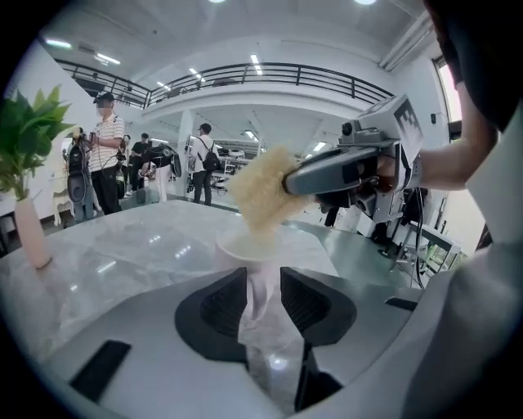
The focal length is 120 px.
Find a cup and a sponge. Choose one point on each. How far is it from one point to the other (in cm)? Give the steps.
Cup: at (262, 269), depth ~ 11.1 cm
Sponge: at (264, 204), depth ~ 13.0 cm
Gap in the image plane ~ 6.3 cm
Depth gap = 13.0 - 11.1 = 1.9 cm
Distance = sqrt(gap in the image plane**2 + depth gap**2) = sqrt(6.3**2 + 1.9**2) = 6.6 cm
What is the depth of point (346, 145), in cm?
14.0
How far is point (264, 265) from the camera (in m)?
0.111
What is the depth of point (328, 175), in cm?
10.9
